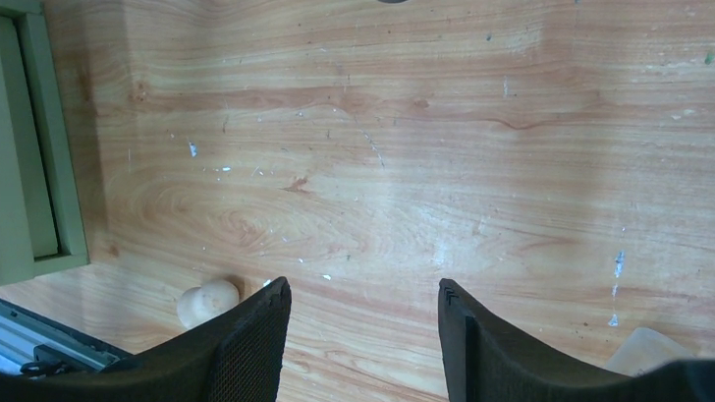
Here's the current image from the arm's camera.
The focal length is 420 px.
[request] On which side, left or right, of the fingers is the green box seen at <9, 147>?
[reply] Left.
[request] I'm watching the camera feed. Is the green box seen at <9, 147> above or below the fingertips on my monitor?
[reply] Above.
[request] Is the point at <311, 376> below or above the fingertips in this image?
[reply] Below.
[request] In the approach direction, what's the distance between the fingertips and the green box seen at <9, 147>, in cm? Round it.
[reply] 19 centimetres.
